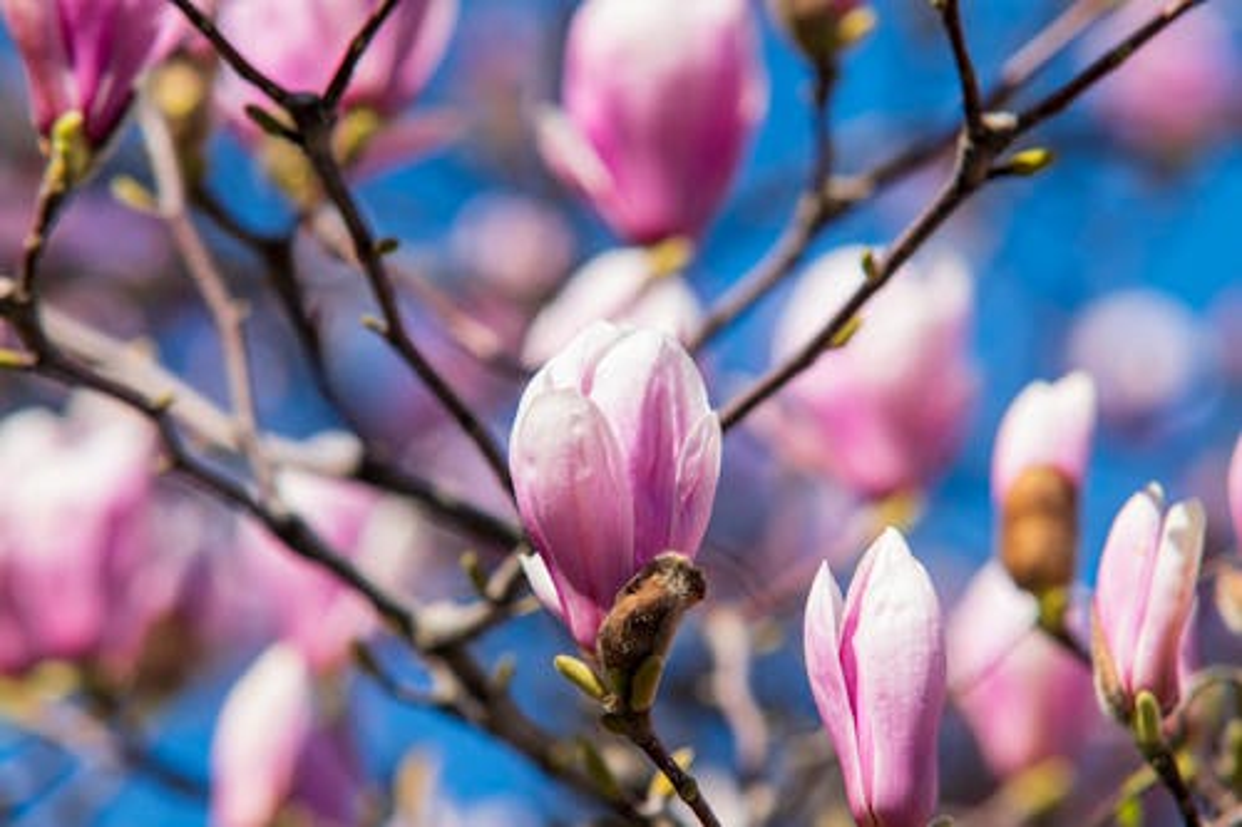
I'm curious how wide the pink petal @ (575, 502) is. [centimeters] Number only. 2.3
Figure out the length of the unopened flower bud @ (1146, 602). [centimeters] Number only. 5.4
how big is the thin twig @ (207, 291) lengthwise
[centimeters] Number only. 12.2
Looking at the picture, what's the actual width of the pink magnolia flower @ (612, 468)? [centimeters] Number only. 4.5
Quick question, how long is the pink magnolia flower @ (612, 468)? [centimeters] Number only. 6.8
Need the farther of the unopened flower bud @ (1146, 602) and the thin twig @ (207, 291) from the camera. thin twig
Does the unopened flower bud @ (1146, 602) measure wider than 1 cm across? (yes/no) yes
